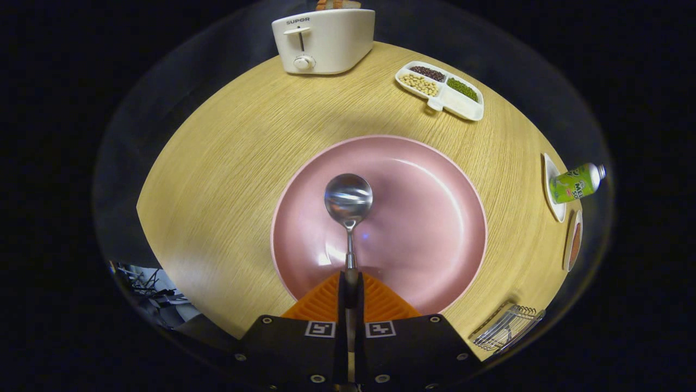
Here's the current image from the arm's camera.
- the pink plate distance to camera: 6.8 inches
- pixel of the round wooden table: 228,164
